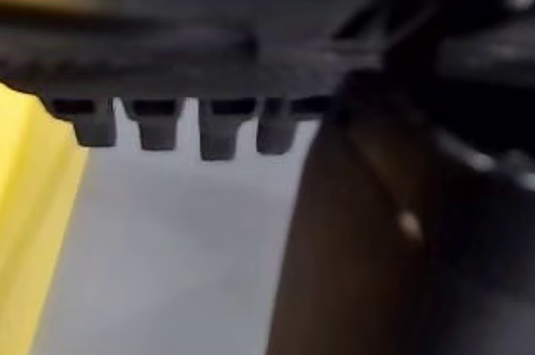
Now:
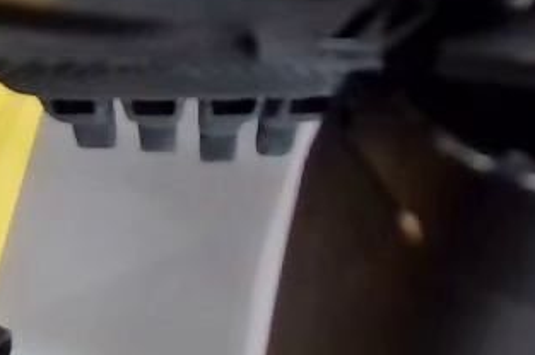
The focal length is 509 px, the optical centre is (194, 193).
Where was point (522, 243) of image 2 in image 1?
on the gripper
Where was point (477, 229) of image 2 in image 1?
on the gripper
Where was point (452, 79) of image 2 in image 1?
on the gripper
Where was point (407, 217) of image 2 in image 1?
on the gripper
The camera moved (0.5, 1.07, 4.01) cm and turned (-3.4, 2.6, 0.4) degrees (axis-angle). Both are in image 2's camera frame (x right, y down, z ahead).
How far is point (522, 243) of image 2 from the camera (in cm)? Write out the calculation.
Match in image 1: it moves with the camera, so can't triangulate
Estimated depth ≈ 4.3 cm
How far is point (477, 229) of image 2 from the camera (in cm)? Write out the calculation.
Match in image 1: it moves with the camera, so can't triangulate
Estimated depth ≈ 4.4 cm
